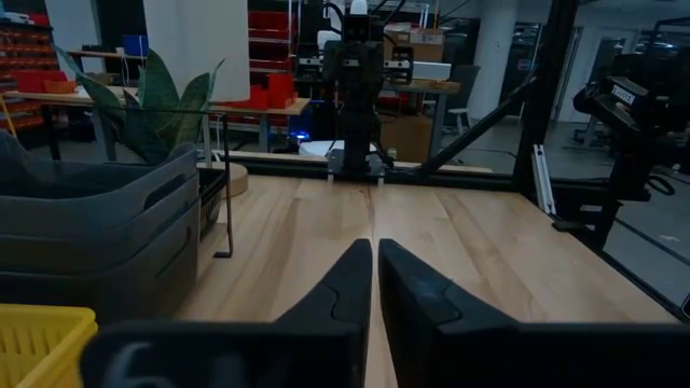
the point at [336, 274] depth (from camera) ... 7.9 cm
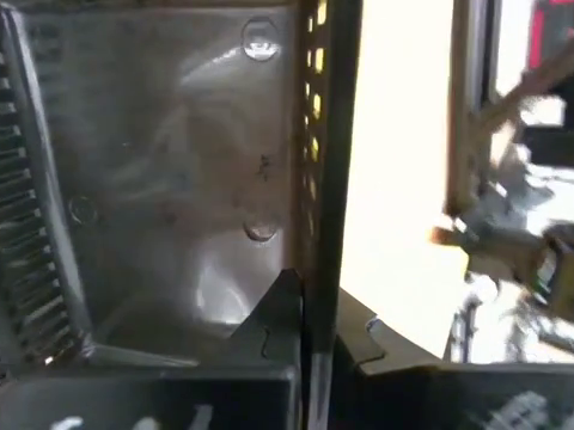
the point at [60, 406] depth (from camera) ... 3.4 cm
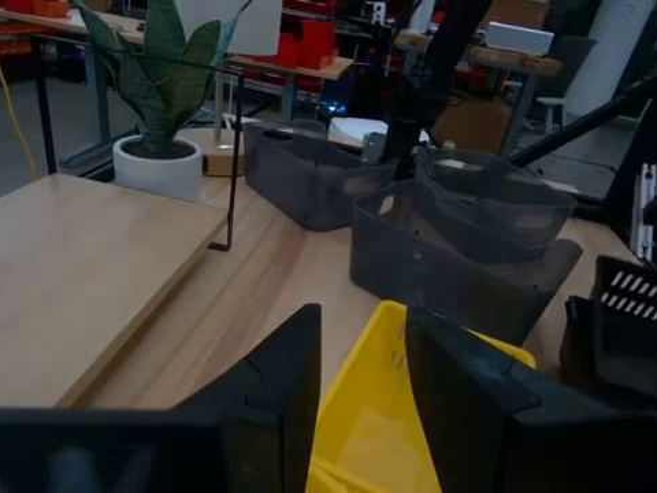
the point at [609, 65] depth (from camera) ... 363.2 cm
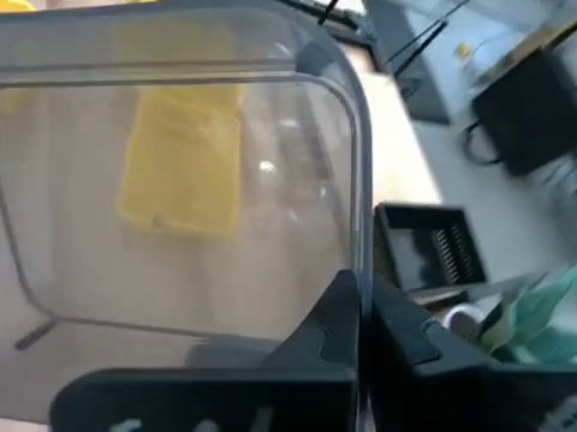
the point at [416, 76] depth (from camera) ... 234.8 cm
